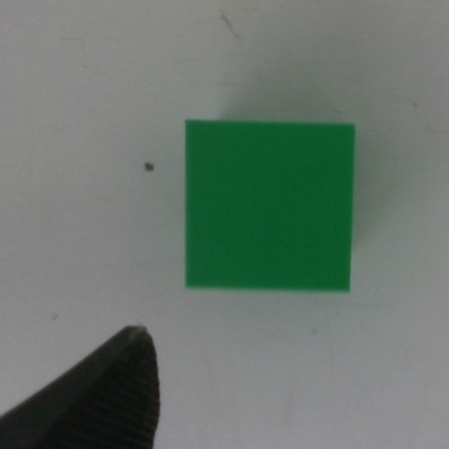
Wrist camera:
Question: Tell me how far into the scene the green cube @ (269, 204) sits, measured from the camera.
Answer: 18.2 cm

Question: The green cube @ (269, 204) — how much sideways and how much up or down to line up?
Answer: Left by 1.9 cm; up by 0.9 cm

